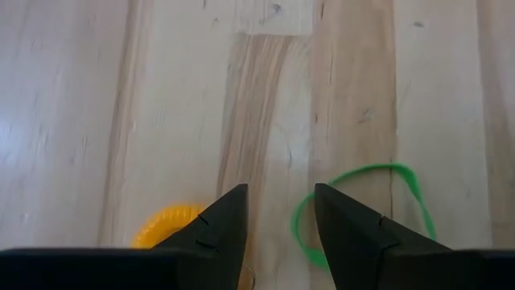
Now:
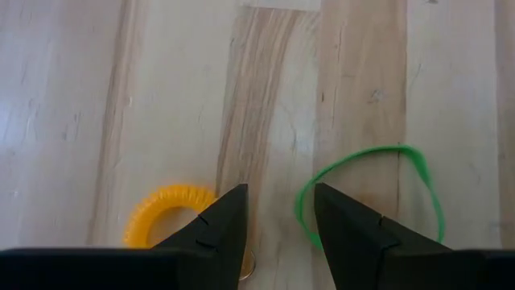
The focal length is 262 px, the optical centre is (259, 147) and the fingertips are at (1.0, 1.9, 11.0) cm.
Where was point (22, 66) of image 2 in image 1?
[32, 95]
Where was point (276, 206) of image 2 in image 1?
[274, 223]
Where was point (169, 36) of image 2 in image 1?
[170, 63]
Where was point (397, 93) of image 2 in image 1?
[388, 112]
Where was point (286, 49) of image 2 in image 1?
[280, 72]
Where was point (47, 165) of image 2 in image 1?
[56, 188]
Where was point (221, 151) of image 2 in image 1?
[221, 168]
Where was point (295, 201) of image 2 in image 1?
[291, 218]
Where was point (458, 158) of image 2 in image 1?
[448, 173]
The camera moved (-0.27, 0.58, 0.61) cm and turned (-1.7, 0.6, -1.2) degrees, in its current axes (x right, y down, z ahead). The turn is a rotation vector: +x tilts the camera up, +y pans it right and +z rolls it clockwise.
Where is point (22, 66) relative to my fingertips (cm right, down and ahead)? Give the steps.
Same point in image 1: (32, 95)
Lens distortion: small
With the camera's turn undone = (32, 95) rotated by (1.7, -0.6, 1.2) degrees = (27, 81)
Parallax in y = 81 - 66 = 15 px
Pixels from centre = 81 - 147 = -66 px
Depth = (focal length · move down - pixels from centre · move ahead) / parallax = (262 · 0.58 - (-66) · 0.61) / 15 = (151.96 - (-40.26)) / 15 = 192.22 / 15 = 12.8 cm
Right of the camera ≈ -11.8 cm
Down from the camera ≈ -4.0 cm
From the fingertips = (right, down, depth) - fingertips = (-11.8, -4.0, 12.8) - (1.0, 1.9, 11.0) = (-12.8, -5.9, 1.8) cm
Between the fingers? no
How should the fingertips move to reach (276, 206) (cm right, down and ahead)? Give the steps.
Same point in image 1: (274, 223)
Lens distortion: small
With the camera's turn undone = (274, 223) rotated by (1.7, -0.6, 1.2) degrees = (270, 215)
Parallax in y = 215 - 206 = 9 px, too small to triangulate
Depth by eye ≈ 11.9 cm
Right of the camera = (x - centre x) · depth / focal length = (276 - 259) · 11.9 / 262 = 0.8 cm
Down from the camera = (y - centre y) · depth / focal length = (206 - 147) · 11.9 / 262 = 2.7 cm
From the fingertips = (right, down, depth) - fingertips = (0.8, 2.7, 11.9) - (1.0, 1.9, 11.0) = (-0.2, 0.8, 0.9) cm
Between the fingers? maybe
